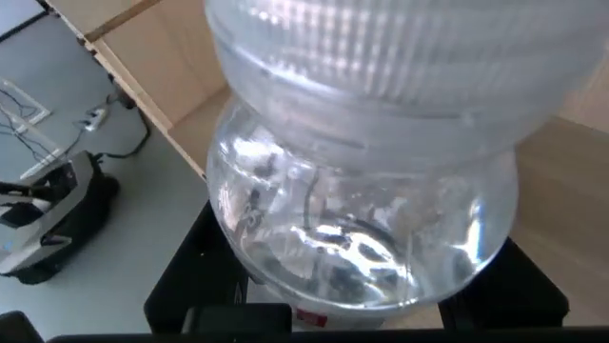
> How far back from the lens is pixel (59, 289)?
A. 4.7 ft B. 3.0 ft
A
> What's the depth of pixel (95, 207) in this frame?
A. 1.7 ft B. 1.0 ft C. 4.8 ft D. 2.9 ft
C
> How far is it from pixel (59, 289) over to pixel (52, 268)?
A. 0.2 ft B. 0.3 ft
B
> How far would I have to move to get from pixel (95, 207) to pixel (95, 263) in a straight line?
A. 0.9 ft B. 1.7 ft C. 0.5 ft D. 3.2 ft
A
> Which lies at a shorter distance from the camera: pixel (586, 162) or pixel (95, 263)?
A. pixel (586, 162) B. pixel (95, 263)
A
> Can you tell how far pixel (153, 238) is from the camera?
A. 11.7 ft B. 18.4 ft C. 7.4 ft D. 4.7 ft
D
